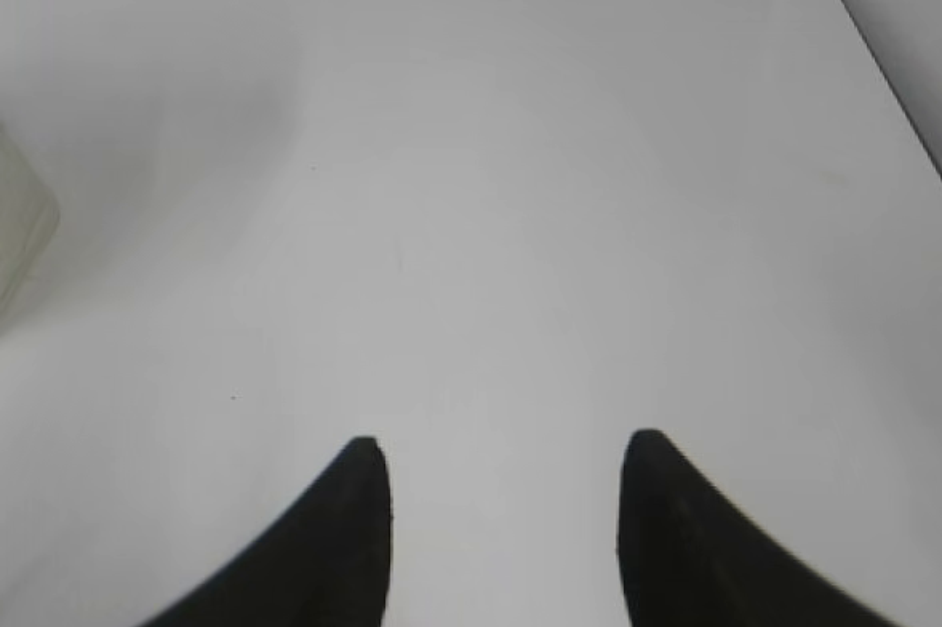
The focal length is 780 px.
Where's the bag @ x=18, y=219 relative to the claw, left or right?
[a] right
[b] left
b
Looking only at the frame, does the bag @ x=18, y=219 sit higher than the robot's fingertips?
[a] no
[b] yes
b
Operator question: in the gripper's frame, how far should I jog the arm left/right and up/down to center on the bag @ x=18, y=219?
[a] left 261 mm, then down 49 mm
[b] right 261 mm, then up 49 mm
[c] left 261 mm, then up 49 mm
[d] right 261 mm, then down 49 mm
a
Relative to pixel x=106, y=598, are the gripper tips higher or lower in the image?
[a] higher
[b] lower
a
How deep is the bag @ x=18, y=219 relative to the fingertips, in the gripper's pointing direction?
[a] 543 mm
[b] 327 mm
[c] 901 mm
b
